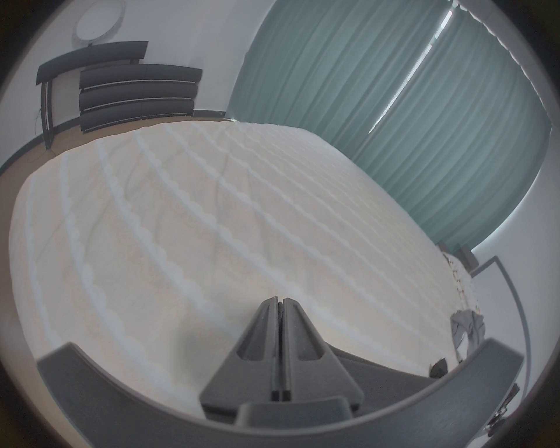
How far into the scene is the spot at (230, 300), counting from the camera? That's 14.0 centimeters.
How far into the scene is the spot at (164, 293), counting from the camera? That's 11.3 centimeters.
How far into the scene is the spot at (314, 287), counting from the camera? That's 19.4 centimeters.
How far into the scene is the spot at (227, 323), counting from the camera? That's 12.5 centimeters.
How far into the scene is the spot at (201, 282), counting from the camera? That's 13.8 centimeters.
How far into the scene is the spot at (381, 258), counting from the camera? That's 32.0 centimeters.
